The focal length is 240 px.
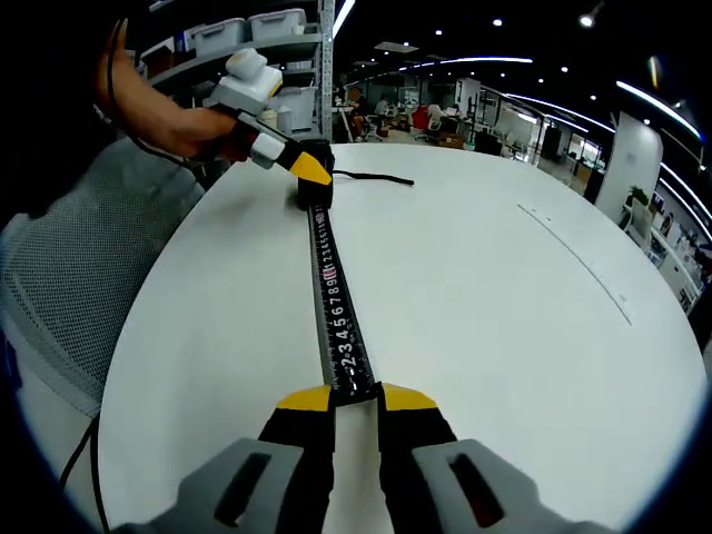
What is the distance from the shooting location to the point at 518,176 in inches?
21.09

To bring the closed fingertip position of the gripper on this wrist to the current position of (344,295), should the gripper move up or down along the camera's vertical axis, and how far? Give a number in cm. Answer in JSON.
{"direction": "up", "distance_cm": 4.6}

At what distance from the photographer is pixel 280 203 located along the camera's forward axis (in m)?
0.308

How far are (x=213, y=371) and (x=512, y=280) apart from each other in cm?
27.0

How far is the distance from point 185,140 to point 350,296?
25.1 cm

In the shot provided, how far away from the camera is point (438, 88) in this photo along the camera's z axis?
14.447 feet

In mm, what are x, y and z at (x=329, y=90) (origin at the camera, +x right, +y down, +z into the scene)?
(-134, -842, 831)

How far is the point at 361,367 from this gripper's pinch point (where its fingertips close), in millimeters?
9

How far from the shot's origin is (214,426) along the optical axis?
9.9 cm

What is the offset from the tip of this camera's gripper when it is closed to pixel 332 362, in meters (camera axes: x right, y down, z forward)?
(-0.020, -0.010, 0.007)

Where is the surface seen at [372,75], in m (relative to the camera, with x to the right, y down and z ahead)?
(0.322, -4.961, 4.290)

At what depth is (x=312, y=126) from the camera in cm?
109.8

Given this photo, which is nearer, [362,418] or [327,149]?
[362,418]

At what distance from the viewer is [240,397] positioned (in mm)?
117

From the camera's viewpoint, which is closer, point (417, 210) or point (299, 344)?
point (299, 344)

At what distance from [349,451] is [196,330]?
0.465ft

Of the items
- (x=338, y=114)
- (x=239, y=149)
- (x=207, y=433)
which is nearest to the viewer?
(x=207, y=433)

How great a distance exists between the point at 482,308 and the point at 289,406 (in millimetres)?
162

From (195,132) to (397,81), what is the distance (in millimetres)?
6462

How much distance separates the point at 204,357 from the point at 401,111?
238.22 inches

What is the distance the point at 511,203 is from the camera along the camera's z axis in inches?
14.06

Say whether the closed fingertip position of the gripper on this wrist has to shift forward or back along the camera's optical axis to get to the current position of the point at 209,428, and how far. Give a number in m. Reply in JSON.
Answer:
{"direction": "back", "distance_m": 0.028}

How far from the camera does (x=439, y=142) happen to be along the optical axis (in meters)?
3.903

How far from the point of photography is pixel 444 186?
0.379 meters

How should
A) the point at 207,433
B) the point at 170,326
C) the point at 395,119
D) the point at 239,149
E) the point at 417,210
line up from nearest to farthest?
1. the point at 207,433
2. the point at 170,326
3. the point at 239,149
4. the point at 417,210
5. the point at 395,119

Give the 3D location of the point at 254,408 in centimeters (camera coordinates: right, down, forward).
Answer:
(-6.2, 8.0, 11.3)

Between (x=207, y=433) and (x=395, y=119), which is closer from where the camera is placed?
(x=207, y=433)
